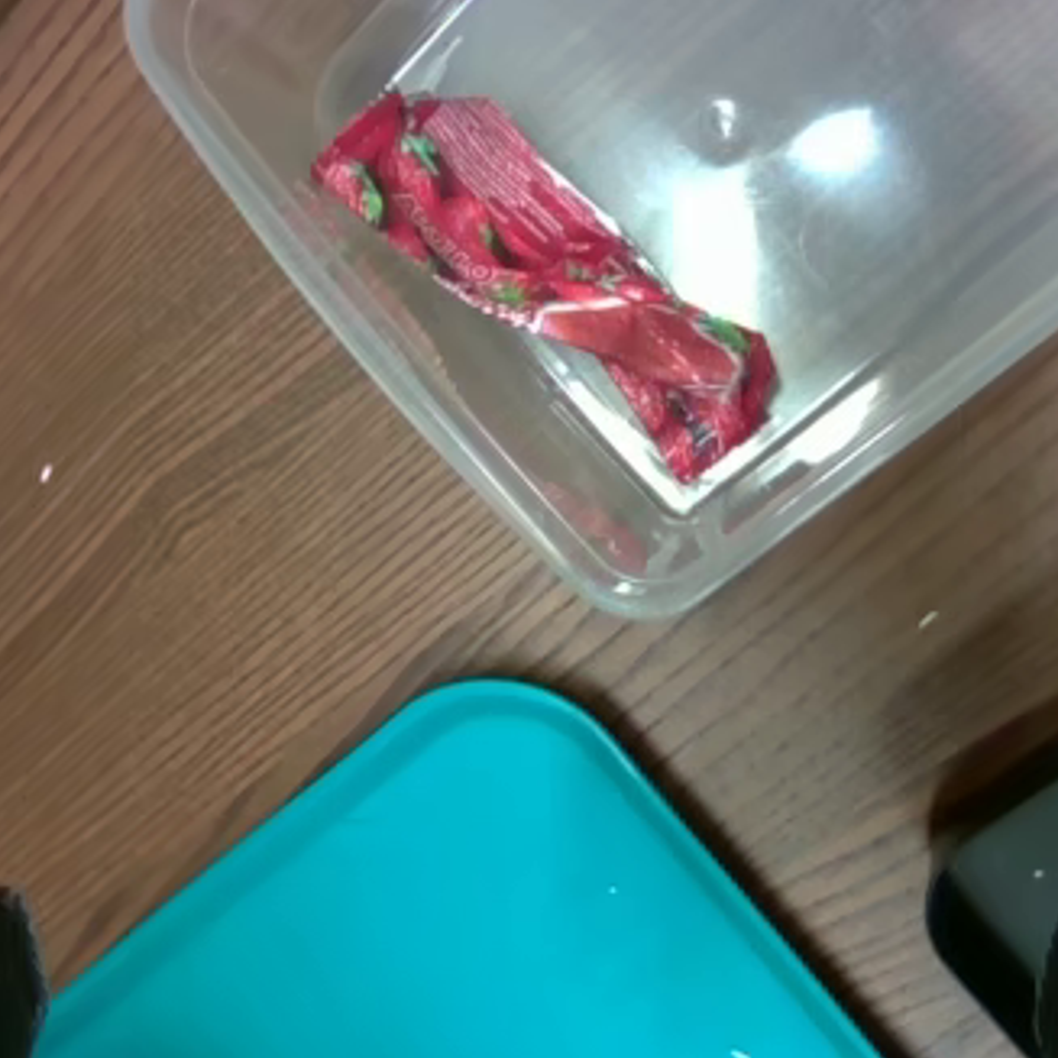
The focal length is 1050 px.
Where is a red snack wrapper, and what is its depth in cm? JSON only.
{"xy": [431, 166], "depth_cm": 27.3}
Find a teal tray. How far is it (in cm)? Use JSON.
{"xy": [467, 972], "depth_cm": 35.5}
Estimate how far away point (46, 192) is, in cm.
35.4
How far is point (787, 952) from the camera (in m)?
0.320
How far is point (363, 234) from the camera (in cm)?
26.3
